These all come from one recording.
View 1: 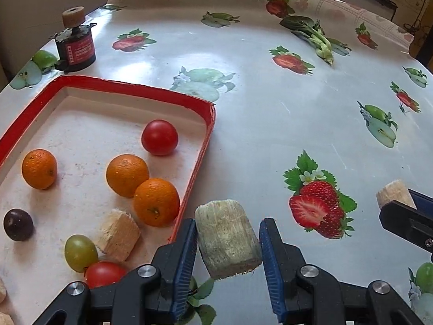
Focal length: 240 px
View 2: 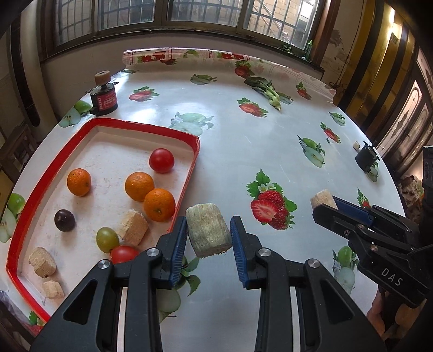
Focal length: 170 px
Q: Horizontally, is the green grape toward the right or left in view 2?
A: Left
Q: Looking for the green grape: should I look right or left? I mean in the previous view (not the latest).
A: Left
